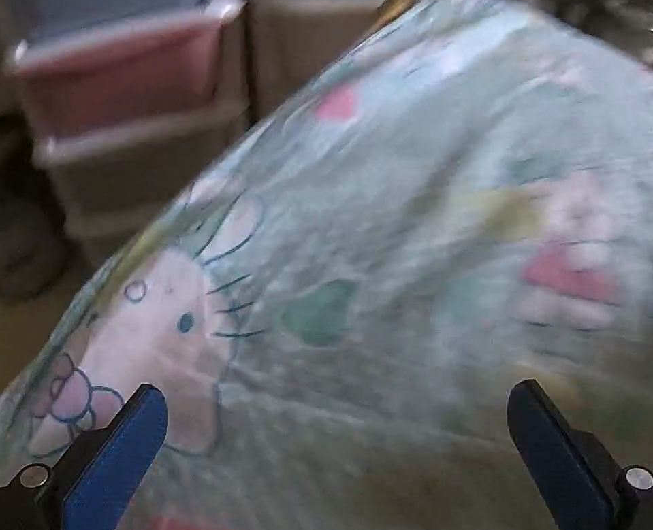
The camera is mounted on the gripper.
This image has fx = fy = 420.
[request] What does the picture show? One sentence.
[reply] A pale green sheet printed with cartoon animals and hearts lies in front of a gripper's two fingers, with pink and pale stacked bins behind it.
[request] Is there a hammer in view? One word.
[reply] No
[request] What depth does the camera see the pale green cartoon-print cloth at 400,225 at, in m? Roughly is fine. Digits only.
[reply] 0.16
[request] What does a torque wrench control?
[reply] How tightly a bolt is turned
